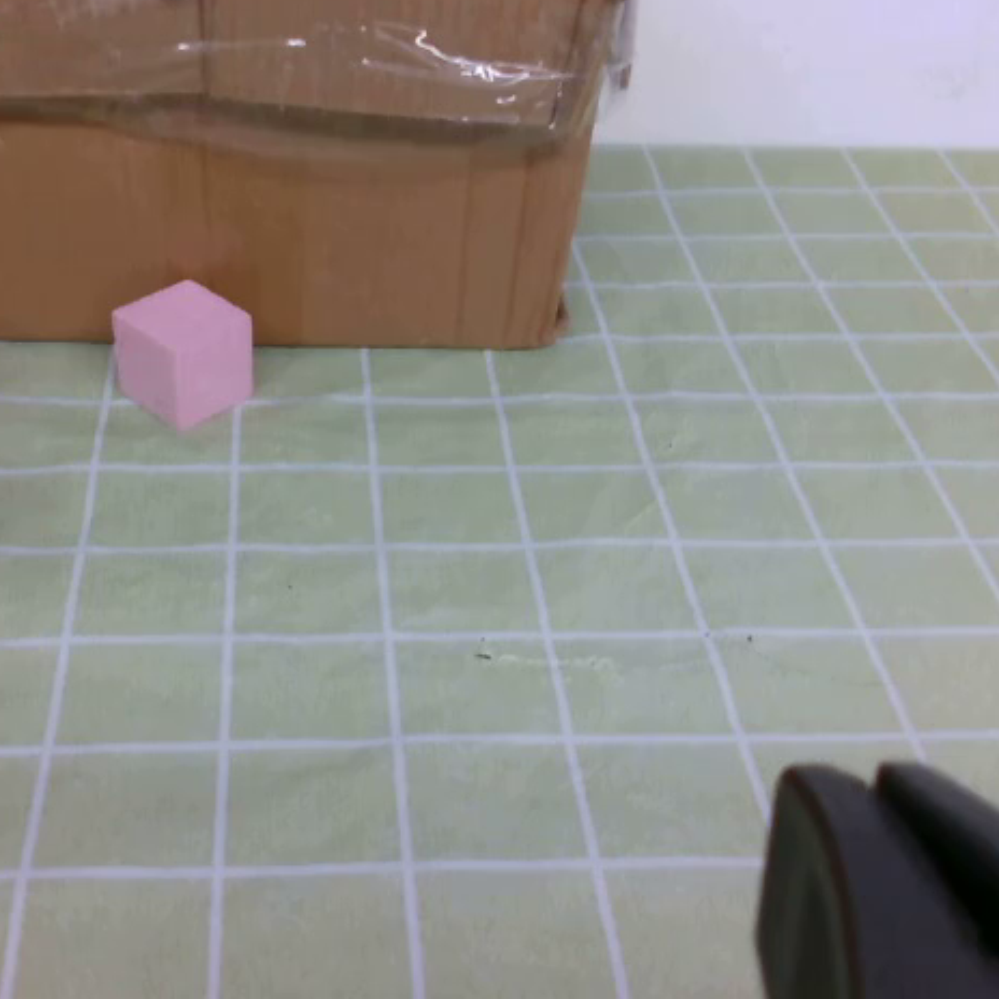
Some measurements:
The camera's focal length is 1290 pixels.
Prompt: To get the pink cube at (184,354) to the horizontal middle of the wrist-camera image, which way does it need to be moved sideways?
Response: Right

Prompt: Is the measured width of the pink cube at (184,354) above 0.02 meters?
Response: Yes

